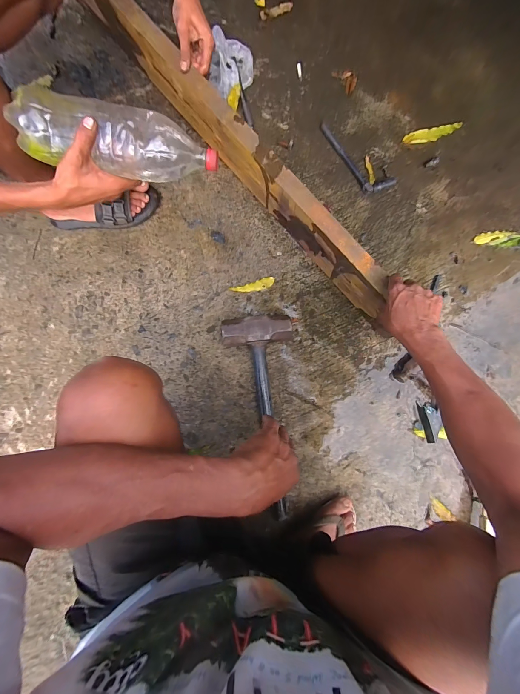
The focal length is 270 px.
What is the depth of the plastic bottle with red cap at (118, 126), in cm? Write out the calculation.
Endpoints: (4, 109), (217, 169)
True size ≈ 34.5 cm
Size in the image = √((217 - 4)² + (169 - 109)²) = 221 px
Depth = focal length · true size / size in the image = 270 · 34.5 / 221 = 42.1 cm
